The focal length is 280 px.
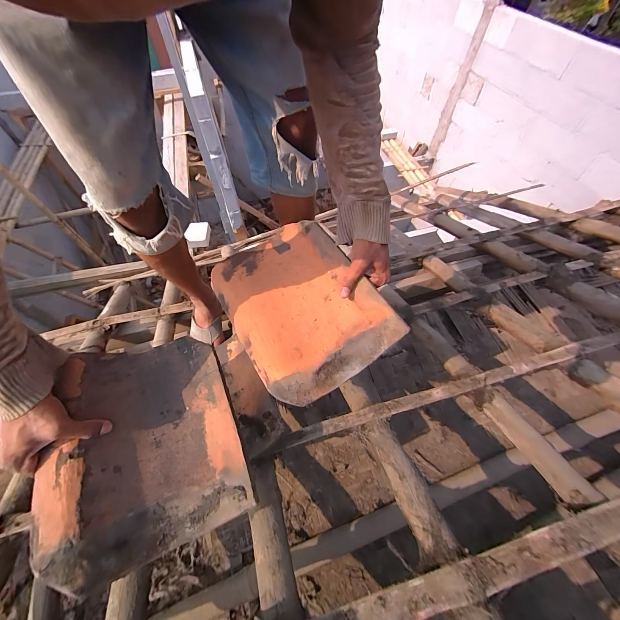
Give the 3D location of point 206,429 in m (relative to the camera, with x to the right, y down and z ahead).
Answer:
(-0.162, 0.188, 0.433)

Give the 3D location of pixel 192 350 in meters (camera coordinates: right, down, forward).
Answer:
(-0.216, 0.075, 0.508)

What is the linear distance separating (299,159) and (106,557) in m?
0.639

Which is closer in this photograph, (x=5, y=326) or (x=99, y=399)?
(x=5, y=326)

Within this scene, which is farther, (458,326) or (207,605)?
(458,326)

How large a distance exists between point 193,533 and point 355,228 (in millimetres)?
491

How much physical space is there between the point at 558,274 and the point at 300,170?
0.778 metres

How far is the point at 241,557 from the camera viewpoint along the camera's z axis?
24.84 inches

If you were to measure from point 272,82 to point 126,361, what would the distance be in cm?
51.7

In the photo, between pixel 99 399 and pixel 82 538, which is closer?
pixel 82 538

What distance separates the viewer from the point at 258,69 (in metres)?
0.418

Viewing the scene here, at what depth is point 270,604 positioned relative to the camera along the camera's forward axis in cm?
36.4

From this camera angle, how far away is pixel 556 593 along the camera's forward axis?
59.9cm

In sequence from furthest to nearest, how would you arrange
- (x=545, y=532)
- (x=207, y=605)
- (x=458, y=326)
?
(x=458, y=326)
(x=207, y=605)
(x=545, y=532)

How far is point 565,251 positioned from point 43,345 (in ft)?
4.369

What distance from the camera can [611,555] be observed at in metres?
0.374

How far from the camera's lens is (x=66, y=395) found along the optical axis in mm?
399

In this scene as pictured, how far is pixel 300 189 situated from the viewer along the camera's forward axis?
59.9cm

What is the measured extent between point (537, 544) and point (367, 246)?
1.509ft

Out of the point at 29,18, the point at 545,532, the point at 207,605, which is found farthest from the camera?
the point at 207,605

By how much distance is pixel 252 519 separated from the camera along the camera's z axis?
1.459 feet

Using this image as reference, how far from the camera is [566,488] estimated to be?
0.423 meters

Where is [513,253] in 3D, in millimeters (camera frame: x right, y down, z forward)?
(662, -183, 896)
